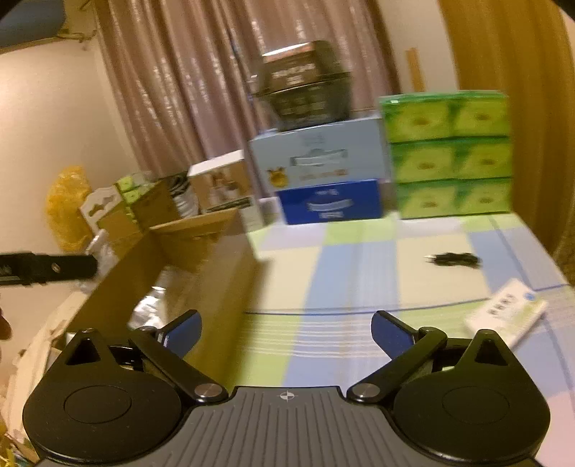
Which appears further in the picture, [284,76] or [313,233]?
[313,233]

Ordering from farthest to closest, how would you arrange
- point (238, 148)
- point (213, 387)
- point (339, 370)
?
1. point (238, 148)
2. point (339, 370)
3. point (213, 387)

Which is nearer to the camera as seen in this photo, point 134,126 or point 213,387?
point 213,387

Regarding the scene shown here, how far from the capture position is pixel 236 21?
1.091 metres

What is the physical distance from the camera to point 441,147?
0.421m

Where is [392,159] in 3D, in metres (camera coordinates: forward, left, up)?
(0.470, -0.204, 0.171)

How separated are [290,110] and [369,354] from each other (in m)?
0.455

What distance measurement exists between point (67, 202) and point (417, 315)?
5.428 ft

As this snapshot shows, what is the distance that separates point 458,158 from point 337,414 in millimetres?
529

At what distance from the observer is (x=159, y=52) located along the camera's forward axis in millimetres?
1224

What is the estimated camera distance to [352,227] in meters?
0.560

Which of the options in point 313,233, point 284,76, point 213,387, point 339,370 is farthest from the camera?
point 313,233

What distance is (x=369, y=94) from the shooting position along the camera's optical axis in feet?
4.022

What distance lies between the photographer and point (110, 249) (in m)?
1.059

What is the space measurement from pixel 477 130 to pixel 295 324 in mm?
477

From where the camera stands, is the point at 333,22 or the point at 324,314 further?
the point at 333,22

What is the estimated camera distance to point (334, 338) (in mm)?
345

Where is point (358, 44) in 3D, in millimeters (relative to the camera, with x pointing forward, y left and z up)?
(1075, -376, 1069)

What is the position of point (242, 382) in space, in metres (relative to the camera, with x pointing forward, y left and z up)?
(0.318, 0.058, -0.175)

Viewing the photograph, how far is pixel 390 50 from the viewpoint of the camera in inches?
41.61

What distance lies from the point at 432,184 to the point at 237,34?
1.375 m

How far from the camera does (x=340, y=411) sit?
5.0cm

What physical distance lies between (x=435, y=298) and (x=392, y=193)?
0.272 metres
